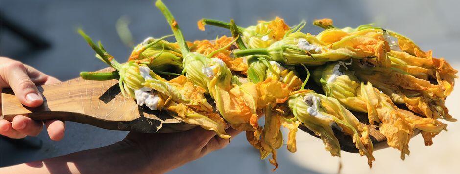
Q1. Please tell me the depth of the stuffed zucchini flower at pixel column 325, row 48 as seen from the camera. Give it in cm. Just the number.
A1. 62.8

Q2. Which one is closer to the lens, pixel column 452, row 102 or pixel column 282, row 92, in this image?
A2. pixel column 282, row 92

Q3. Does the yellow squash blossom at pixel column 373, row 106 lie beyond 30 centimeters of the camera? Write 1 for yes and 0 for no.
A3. 1

